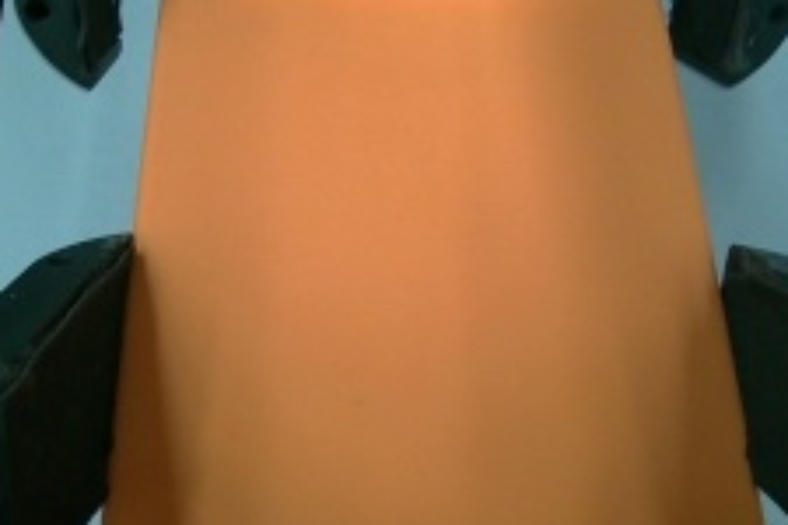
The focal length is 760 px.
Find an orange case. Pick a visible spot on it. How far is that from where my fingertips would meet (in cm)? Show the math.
Where the fingertips would meet: pixel (409, 268), depth: about 11.2 cm
Orange case: pixel (429, 460), depth: about 8.0 cm
Ahead = object depth - fingertip depth = 8.0 - 11.2 = -3.2 cm
Right of the fingertips: about -0.1 cm
Down from the fingertips: about 1.8 cm
Distance = sqrt(ahead^2 + right^2 + down^2) = sqrt((-3.2)^2 + (-0.1)^2 + 1.8^2) = 3.7 cm
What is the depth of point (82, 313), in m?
0.07
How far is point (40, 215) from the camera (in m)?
0.20
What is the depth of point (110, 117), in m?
0.21
